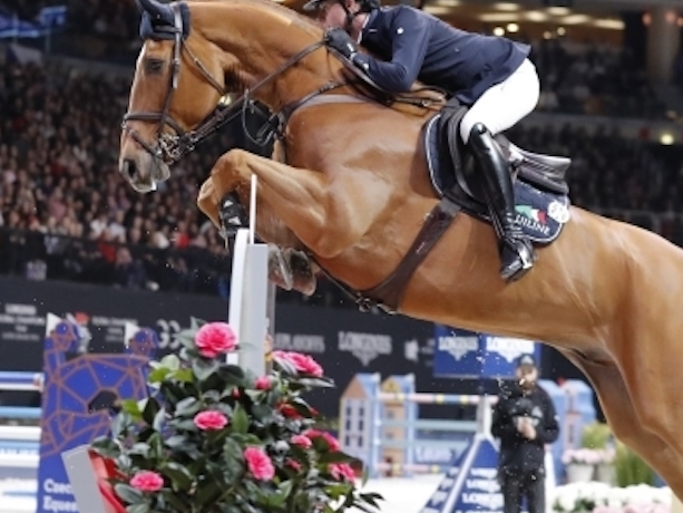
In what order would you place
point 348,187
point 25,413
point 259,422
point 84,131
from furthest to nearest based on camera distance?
point 84,131 → point 25,413 → point 348,187 → point 259,422

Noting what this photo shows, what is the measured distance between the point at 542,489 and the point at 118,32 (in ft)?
128

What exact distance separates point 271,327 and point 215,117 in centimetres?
196

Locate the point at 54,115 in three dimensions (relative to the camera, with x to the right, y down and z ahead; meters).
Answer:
(-4.65, -2.28, 56.26)

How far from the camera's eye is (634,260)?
43.6 feet

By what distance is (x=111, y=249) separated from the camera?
147 ft

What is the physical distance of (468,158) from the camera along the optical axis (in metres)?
12.8

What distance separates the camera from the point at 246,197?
12.0m

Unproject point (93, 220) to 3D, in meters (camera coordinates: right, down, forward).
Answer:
(-3.62, -0.53, 50.67)

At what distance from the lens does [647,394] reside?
1324 cm

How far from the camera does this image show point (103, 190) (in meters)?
53.7

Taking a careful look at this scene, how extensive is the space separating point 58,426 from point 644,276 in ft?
42.4

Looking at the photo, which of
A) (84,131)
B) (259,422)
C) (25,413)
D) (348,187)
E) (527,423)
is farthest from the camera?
(84,131)

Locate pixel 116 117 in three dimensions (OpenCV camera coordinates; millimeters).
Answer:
(-3806, -2346, 58861)

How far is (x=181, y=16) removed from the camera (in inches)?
504

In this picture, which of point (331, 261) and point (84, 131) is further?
point (84, 131)

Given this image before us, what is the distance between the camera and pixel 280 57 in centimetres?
1304

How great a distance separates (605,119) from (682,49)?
7437mm

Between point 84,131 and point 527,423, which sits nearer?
point 527,423

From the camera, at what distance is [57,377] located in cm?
2596

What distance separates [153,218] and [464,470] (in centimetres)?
2384

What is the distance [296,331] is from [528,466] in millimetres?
24373
